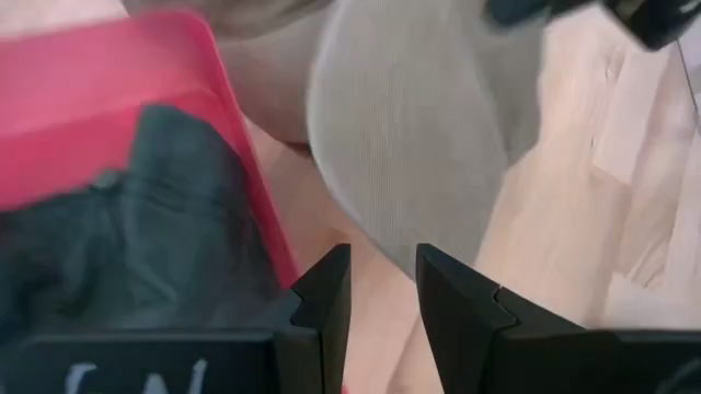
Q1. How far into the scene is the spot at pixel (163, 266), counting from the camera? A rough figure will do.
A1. 17 cm.

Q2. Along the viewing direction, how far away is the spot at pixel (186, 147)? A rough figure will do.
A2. 19 cm.

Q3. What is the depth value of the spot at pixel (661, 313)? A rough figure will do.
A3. 30 cm.

